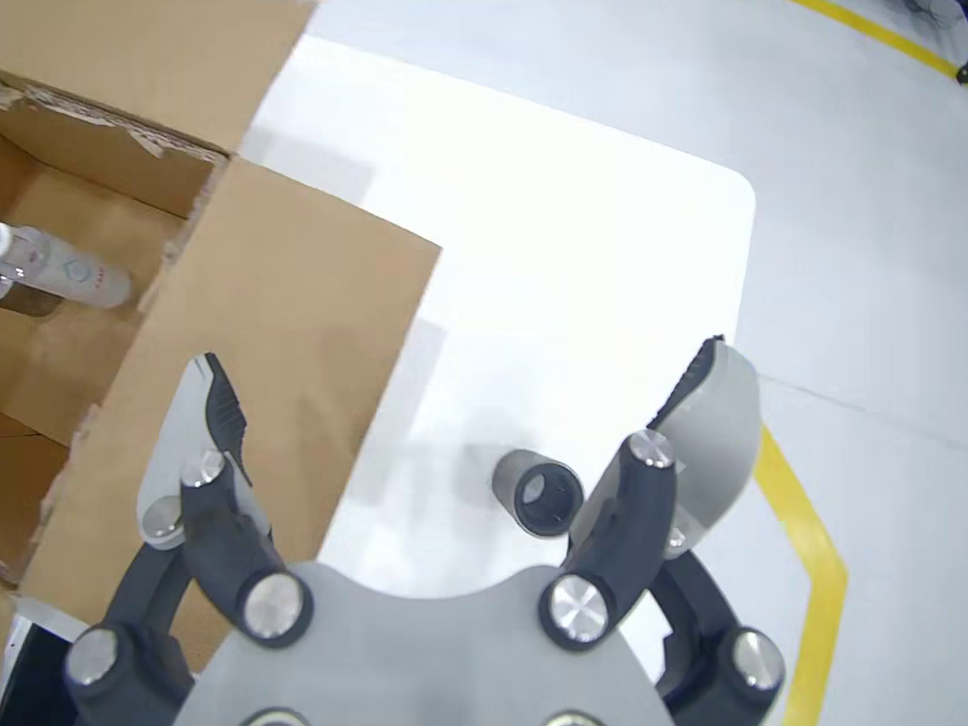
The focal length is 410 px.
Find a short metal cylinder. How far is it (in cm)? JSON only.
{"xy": [535, 489], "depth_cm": 29.3}
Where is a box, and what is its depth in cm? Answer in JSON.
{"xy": [97, 65], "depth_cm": 21.3}
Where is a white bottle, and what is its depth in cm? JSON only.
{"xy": [29, 255], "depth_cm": 25.0}
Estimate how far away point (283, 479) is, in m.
0.18
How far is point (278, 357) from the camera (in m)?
0.19
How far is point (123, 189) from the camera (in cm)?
34.1
